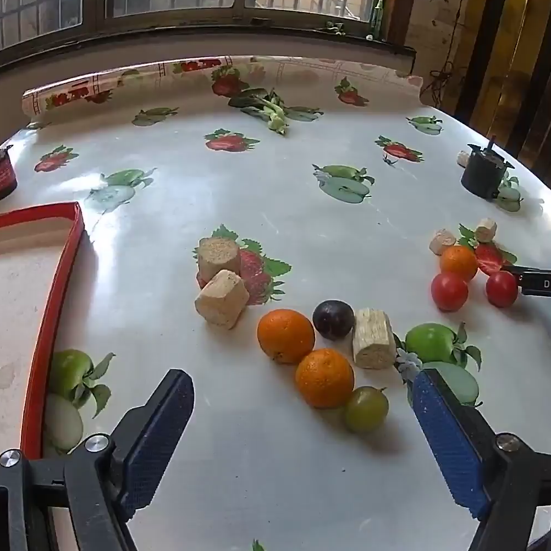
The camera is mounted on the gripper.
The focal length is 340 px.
Q1. Does a 80 mm opening suffice to grasp the orange at column 323, row 377 across its width?
A1. yes

Q2. What is the distance between the green fruit at column 366, row 409 and the orange at column 323, row 377, measured point to point (mm)? Number only.
A2. 31

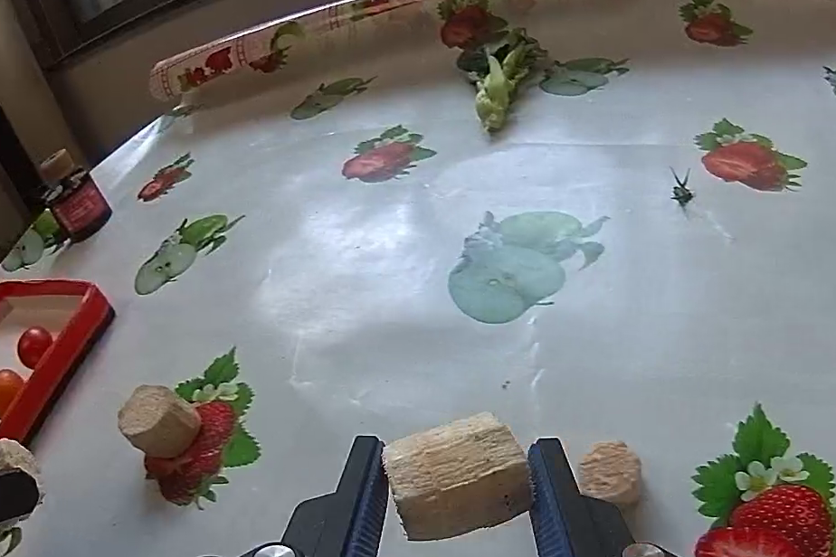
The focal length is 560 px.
Q3. Does a 11 mm opening suffice to grasp the beige block at column 461, row 476 across its width?
A3. no

Q4. What is the distance between the tomato at column 33, row 342 and the beige block at column 461, row 476, measured point to point (mm)? Number only.
A4. 372

